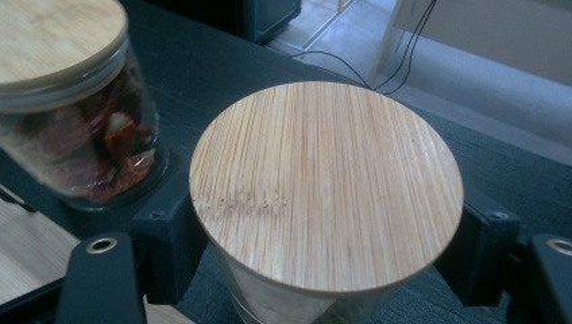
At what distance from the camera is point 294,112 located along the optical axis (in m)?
0.083

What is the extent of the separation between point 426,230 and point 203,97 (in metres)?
0.179

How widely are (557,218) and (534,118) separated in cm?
177.2

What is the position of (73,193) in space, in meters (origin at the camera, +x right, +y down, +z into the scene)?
(-0.102, 0.015, 0.140)

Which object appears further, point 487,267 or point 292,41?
point 292,41

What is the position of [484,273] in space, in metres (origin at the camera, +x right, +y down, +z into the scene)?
(0.048, 0.027, 0.071)

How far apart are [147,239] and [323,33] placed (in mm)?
2111

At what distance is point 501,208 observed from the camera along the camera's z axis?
72 mm

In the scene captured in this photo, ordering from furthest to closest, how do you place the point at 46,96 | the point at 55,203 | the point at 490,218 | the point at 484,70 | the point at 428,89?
the point at 484,70 → the point at 428,89 → the point at 55,203 → the point at 46,96 → the point at 490,218

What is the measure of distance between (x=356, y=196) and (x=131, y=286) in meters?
0.049

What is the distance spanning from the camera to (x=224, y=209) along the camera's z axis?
0.211 feet

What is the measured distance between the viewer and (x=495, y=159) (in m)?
0.191

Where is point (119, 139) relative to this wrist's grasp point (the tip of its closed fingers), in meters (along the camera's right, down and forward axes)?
(-0.083, -0.016, 0.018)

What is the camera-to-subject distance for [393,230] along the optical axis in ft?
0.204

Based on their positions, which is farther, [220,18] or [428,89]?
[428,89]

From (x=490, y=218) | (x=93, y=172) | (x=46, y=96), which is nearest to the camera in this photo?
(x=490, y=218)

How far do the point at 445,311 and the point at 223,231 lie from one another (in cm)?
12.5

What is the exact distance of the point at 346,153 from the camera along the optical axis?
7.5cm

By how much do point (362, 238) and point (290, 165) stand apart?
0.078 ft

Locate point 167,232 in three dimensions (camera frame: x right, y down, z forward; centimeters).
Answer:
(-2.7, 1.6, 6.8)

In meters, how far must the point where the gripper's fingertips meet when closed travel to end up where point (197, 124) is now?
0.107

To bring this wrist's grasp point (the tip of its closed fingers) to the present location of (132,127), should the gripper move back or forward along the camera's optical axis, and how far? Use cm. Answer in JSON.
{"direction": "forward", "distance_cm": 2.0}

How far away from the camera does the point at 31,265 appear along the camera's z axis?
1.088 ft

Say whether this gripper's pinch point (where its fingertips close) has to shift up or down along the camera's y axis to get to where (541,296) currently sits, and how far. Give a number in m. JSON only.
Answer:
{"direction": "down", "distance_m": 0.019}

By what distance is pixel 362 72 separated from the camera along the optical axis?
1.717 m

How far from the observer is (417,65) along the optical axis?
5.664ft

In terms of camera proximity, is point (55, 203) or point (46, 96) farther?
point (55, 203)
